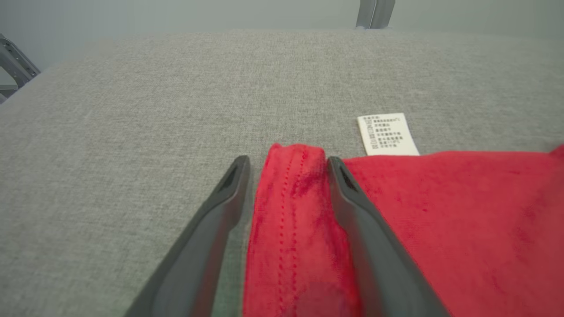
| the white care label at (384, 130) width (inches) | 1.0 |
